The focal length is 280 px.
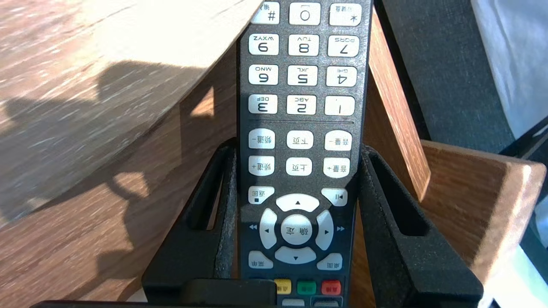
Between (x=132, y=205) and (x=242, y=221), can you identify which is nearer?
(x=242, y=221)

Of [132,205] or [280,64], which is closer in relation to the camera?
[280,64]

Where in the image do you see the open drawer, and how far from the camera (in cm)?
(471, 192), 13.5 cm

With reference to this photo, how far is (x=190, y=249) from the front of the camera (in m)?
0.07

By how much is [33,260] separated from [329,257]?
0.17 metres

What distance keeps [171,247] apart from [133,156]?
12.1 cm

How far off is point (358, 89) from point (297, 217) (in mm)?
47

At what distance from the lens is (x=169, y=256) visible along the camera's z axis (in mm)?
63

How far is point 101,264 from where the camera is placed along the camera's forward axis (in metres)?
0.17

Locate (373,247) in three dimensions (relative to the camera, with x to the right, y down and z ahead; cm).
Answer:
(3.0, 2.7, 8.4)

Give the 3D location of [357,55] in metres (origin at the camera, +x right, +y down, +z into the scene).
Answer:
(0.026, -0.032, 0.088)

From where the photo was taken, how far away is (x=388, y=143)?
0.15m

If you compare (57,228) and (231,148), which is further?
(57,228)

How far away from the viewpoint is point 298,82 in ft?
0.29

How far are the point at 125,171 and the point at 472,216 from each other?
0.19m

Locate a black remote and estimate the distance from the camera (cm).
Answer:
[300, 85], 9.0 cm

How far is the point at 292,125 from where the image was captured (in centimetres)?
9.3

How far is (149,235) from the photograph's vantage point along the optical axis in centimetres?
17.9

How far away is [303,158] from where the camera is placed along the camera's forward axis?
0.10 metres
